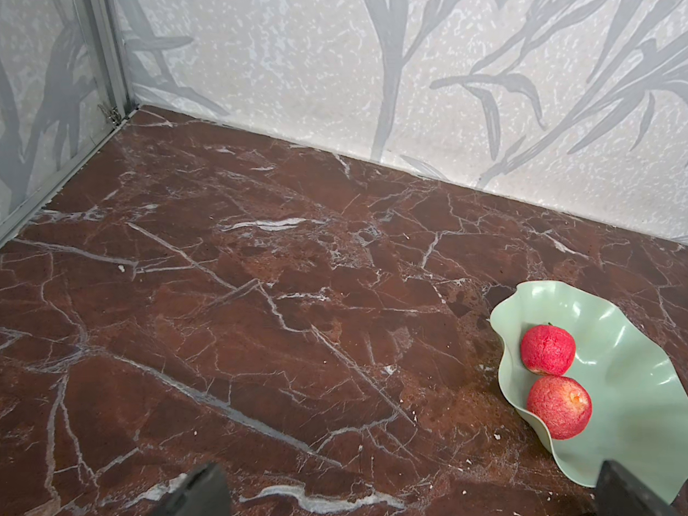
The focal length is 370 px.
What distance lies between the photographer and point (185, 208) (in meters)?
0.48

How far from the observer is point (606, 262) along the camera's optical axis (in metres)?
0.57

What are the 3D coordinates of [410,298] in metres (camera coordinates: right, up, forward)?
(0.083, -0.046, 0.441)

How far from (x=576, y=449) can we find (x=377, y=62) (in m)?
0.54

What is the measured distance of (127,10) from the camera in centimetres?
56.6

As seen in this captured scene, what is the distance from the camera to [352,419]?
33.5 centimetres

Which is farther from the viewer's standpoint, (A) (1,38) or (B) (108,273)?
(A) (1,38)

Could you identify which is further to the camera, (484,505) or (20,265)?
(20,265)

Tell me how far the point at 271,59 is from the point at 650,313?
0.68 meters

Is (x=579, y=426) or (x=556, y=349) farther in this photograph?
(x=556, y=349)

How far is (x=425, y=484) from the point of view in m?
0.30

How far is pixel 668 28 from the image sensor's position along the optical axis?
0.48 meters

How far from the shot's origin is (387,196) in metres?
0.57

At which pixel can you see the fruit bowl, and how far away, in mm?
(639, 418), 342 mm

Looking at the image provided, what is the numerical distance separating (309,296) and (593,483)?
314 mm

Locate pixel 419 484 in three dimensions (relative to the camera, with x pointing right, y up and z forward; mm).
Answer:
(66, -182, 304)

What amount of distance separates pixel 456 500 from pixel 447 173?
0.51 meters

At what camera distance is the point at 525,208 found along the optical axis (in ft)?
2.05
